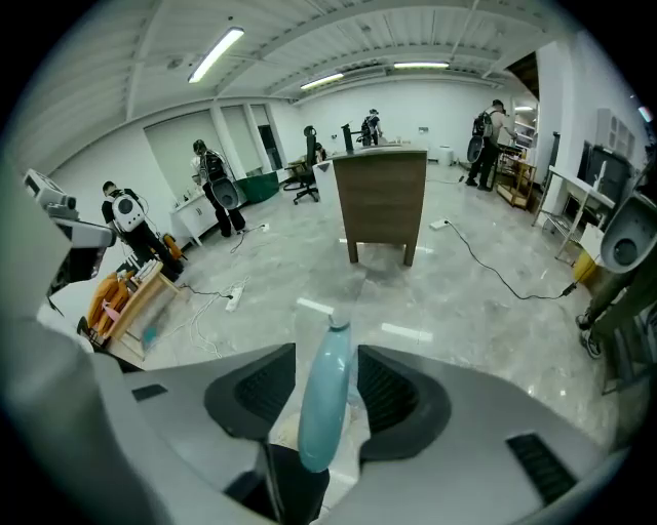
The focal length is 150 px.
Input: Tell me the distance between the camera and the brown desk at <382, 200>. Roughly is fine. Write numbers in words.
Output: seventy-eight centimetres
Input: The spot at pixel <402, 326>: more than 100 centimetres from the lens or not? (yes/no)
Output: no
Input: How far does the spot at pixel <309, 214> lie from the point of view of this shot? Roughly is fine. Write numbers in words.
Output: two hundred five centimetres
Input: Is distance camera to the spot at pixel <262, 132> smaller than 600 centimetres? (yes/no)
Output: yes
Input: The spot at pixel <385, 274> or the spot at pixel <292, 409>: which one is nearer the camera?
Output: the spot at pixel <292, 409>
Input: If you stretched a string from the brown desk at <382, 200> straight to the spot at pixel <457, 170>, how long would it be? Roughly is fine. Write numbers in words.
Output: three hundred ninety-seven centimetres
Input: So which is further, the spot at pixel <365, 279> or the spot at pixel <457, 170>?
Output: the spot at pixel <457, 170>
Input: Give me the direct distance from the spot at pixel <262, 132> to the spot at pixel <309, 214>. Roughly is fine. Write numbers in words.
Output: three hundred sixty-five centimetres
